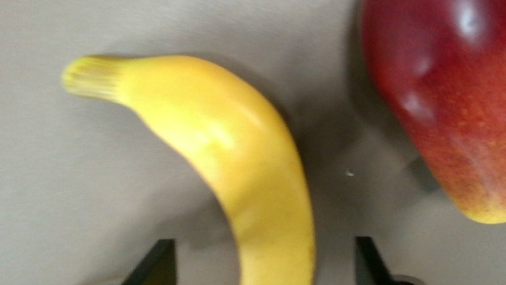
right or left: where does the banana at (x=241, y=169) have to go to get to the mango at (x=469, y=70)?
Right
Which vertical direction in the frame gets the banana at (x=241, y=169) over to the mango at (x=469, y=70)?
Up
